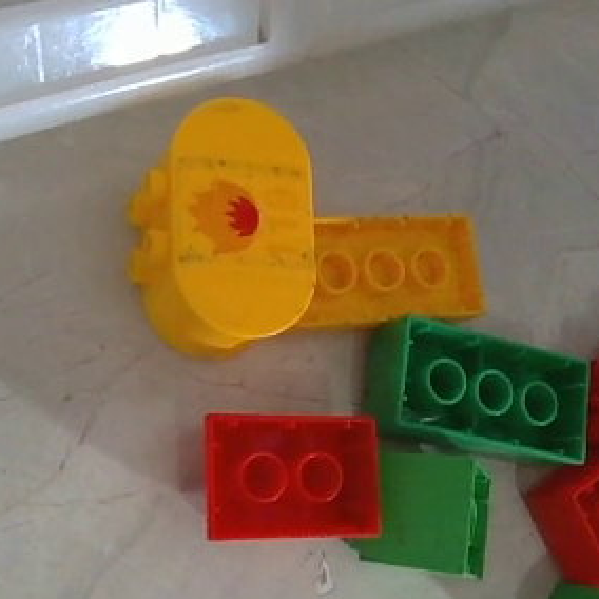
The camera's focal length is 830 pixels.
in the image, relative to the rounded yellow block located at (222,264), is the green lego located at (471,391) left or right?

right

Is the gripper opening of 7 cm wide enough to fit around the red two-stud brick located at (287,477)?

yep

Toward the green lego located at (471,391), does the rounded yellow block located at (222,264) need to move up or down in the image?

down

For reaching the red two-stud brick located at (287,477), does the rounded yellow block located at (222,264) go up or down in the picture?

down

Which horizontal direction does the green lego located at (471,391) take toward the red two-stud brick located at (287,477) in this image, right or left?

left

